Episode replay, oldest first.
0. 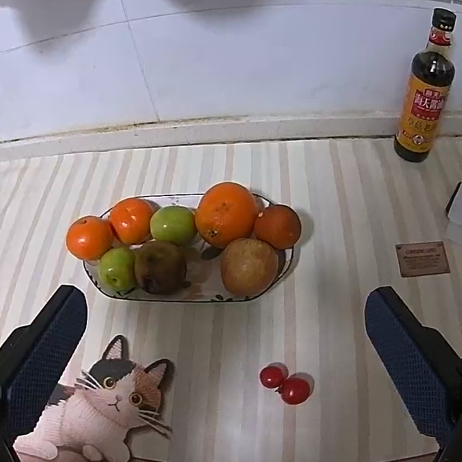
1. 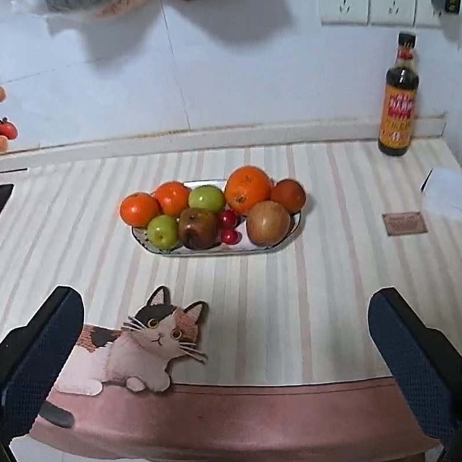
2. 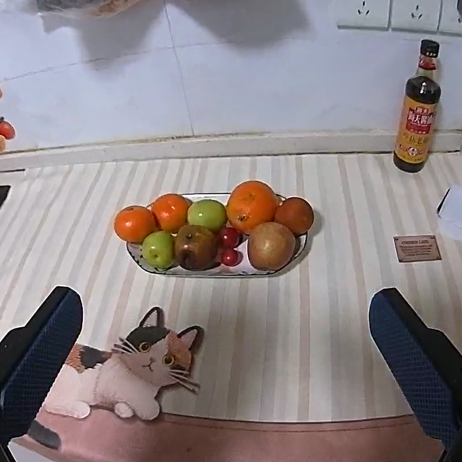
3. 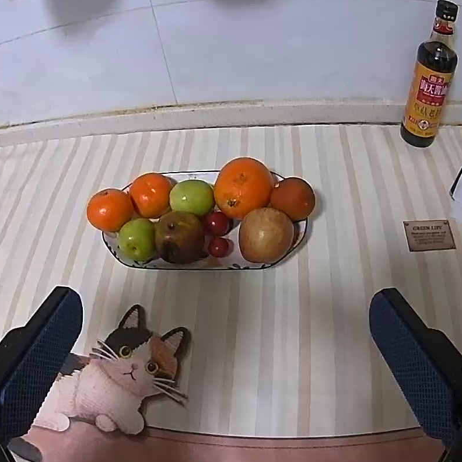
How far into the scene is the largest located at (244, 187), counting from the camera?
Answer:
434mm.
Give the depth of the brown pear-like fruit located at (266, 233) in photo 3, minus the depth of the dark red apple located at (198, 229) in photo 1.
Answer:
-125mm.
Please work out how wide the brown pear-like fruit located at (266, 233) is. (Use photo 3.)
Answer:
66mm.
